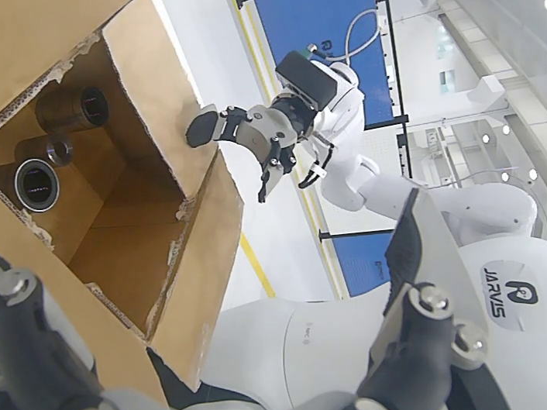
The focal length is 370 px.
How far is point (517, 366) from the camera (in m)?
0.369
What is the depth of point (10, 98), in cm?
23.3
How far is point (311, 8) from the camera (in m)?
2.823
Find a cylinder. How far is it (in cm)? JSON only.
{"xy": [64, 108], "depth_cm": 42.1}
